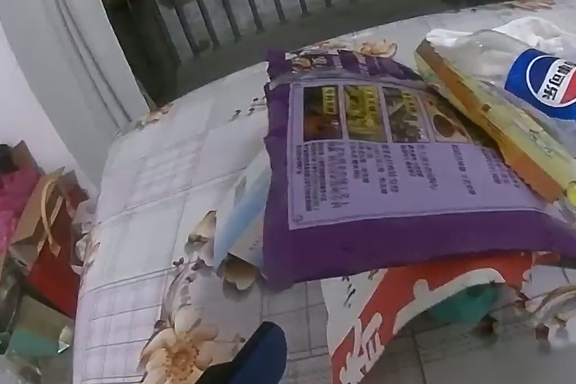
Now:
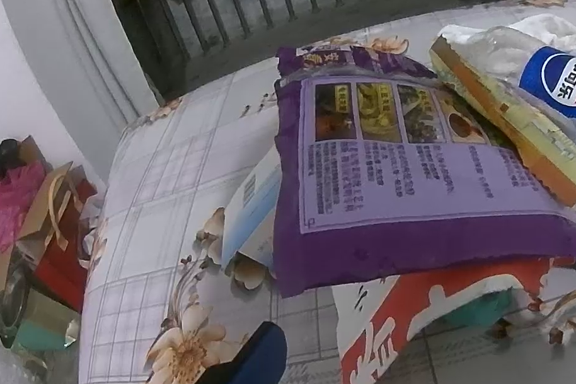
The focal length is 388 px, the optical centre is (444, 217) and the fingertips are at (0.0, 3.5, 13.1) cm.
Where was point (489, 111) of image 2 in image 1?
[472, 111]
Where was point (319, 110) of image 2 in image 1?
[308, 111]
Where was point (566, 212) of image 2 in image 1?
[547, 208]
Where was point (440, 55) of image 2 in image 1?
[424, 58]
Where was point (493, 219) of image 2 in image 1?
[476, 214]
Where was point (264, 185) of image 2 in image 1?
[255, 185]
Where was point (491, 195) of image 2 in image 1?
[474, 192]
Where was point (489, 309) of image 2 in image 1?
[475, 305]
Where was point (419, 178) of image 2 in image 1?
[403, 176]
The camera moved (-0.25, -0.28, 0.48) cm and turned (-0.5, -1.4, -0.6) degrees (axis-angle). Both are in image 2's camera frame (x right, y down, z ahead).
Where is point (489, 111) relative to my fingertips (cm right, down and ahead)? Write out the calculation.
In image 1: (472, 111)
Lens distortion: small
With the camera's turn undone = (472, 111) rotated by (0.5, 1.4, 0.6) degrees = (483, 107)
Parallax in x = 483 − 489 = -6 px, too small to triangulate
Depth ≈ 16.5 cm
Right of the camera ≈ 2.0 cm
Down from the camera ≈ -4.7 cm
Offset = (right, down, depth) − fingertips = (2.0, -4.7, 16.5) − (0.0, 3.5, 13.1) = (2.0, -8.2, 3.4) cm
Between the fingers? no
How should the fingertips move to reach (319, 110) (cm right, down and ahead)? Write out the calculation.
In image 1: (308, 111)
Lens distortion: too large to triangulate
Depth ≈ 14.5 cm
Right of the camera ≈ -5.0 cm
Down from the camera ≈ -4.3 cm
Offset = (right, down, depth) − fingertips = (-5.0, -4.3, 14.5) − (0.0, 3.5, 13.1) = (-5.0, -7.8, 1.4) cm
Between the fingers? no
